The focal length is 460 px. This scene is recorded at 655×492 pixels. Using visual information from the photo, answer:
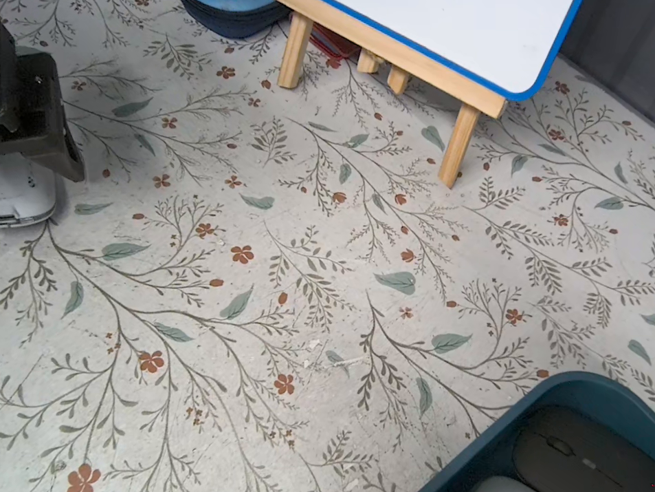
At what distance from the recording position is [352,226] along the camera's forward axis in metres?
0.39

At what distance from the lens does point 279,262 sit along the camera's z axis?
14.68 inches

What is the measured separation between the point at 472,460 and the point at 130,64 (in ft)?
1.48

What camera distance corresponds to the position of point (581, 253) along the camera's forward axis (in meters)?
0.38

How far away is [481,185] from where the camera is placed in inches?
16.56

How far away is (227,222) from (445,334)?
19.1 cm

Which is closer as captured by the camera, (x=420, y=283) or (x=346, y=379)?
(x=346, y=379)

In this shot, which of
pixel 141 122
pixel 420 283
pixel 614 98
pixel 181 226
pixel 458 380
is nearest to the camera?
pixel 458 380

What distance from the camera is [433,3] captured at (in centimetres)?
36.2

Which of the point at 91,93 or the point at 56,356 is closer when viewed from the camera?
the point at 56,356

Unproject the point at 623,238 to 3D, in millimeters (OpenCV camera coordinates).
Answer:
(273, -8, 389)

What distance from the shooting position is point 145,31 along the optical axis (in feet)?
1.71

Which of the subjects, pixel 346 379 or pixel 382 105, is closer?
pixel 346 379

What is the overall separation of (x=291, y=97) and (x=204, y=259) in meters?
0.19

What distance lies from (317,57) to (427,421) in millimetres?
368

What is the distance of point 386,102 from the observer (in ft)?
1.57

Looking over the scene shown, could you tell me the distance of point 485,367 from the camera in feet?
1.06

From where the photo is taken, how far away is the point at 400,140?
45.1cm

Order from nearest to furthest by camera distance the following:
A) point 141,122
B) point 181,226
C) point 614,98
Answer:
point 181,226, point 141,122, point 614,98

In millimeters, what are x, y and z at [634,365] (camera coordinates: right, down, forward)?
(242, 86, 321)

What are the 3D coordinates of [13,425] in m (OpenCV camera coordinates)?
(-0.185, 0.103, 0.306)

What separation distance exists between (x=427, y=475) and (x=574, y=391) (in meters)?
0.11

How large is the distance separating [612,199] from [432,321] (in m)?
0.23
